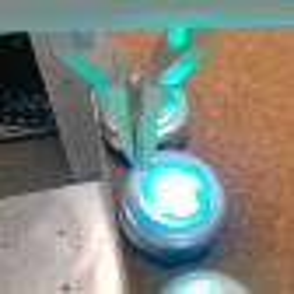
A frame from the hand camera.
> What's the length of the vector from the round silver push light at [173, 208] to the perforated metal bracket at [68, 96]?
115.9cm
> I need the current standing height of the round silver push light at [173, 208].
4.5cm
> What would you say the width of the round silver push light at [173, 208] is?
6.4cm
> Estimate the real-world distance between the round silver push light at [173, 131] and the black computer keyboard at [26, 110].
184.0cm
